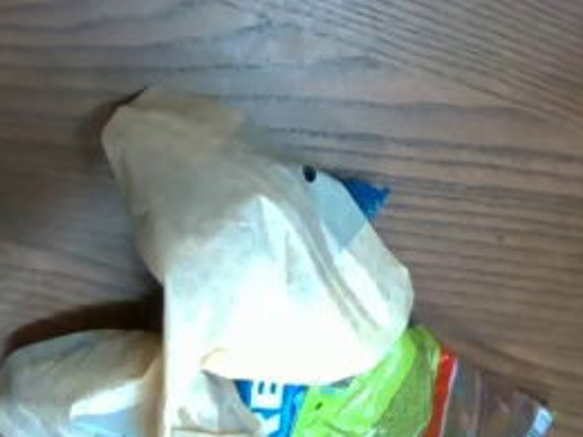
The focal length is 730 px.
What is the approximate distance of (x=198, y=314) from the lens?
26.8 centimetres

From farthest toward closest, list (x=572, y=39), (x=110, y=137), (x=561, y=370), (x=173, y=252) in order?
(x=561, y=370)
(x=572, y=39)
(x=110, y=137)
(x=173, y=252)

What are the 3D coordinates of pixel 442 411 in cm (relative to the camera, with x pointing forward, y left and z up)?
(35.9, -7.5, -9.6)

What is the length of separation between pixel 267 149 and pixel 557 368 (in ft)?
0.691

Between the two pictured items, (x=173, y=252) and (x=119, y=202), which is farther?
(x=119, y=202)

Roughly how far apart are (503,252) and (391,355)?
0.091 meters

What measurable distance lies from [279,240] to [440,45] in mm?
133

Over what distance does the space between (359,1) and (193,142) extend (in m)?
0.105

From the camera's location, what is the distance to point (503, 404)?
0.389 meters

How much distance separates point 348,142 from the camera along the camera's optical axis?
1.126 feet

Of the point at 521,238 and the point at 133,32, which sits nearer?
the point at 133,32

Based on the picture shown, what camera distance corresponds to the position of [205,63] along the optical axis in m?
0.318

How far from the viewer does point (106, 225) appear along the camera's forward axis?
0.325 m

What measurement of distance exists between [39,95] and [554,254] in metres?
0.268

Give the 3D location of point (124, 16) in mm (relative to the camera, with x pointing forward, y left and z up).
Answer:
(306, 69, 84)

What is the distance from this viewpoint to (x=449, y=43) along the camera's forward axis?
0.343 m

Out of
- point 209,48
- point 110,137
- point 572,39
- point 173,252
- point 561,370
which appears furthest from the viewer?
point 561,370

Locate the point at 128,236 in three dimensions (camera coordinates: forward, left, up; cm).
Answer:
(32.9, 7.3, -0.8)

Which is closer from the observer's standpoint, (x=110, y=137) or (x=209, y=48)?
(x=110, y=137)

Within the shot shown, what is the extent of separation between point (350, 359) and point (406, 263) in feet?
0.268

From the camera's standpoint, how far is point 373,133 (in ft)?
1.131

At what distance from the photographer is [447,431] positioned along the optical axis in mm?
363

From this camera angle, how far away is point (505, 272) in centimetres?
38.2
